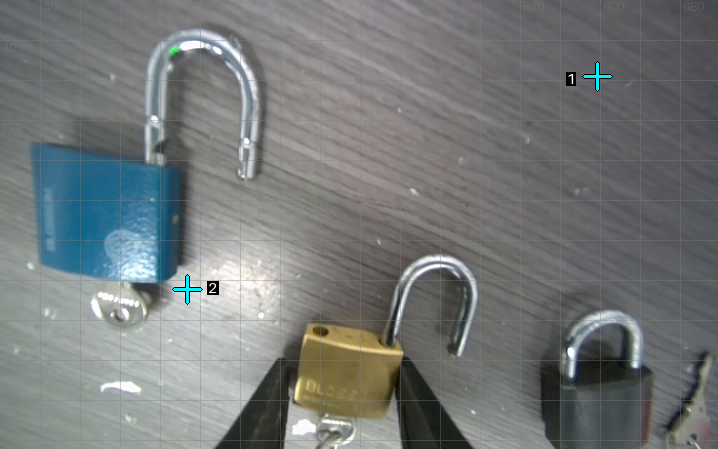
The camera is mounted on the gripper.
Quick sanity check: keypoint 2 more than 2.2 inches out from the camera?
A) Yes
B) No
A

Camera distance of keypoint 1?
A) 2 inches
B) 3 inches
B

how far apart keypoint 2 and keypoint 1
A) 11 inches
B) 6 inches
B

